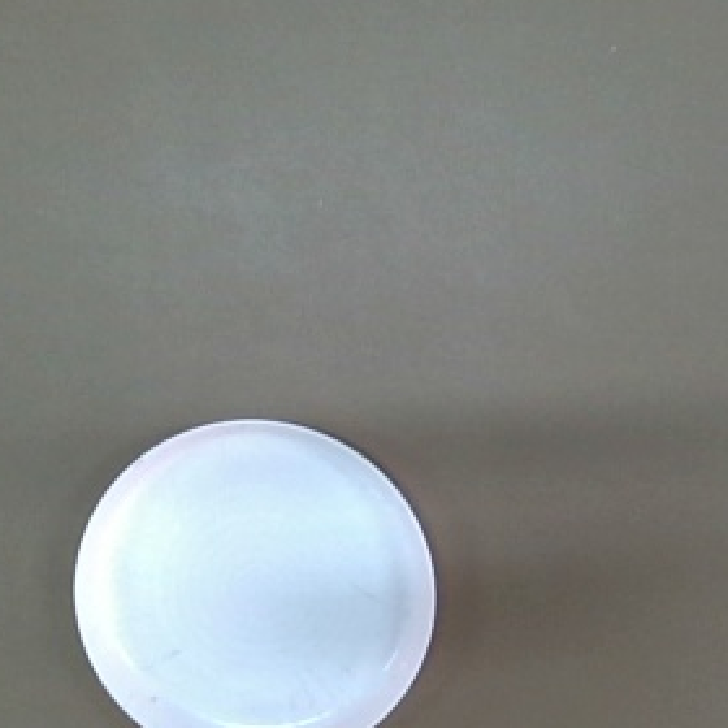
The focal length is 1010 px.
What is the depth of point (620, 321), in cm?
50.9
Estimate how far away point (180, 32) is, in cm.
48.4
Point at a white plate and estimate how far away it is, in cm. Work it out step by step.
Position in the image: (256, 591)
Edges: (76, 592), (432, 592)
Apparent size = 432 - 76 = 356 px
True size: about 18.3 cm
Depth = focal length * true size / apparent size = 1010 * 18.3 / 356 = 51.9 cm
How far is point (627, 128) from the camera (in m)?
0.49
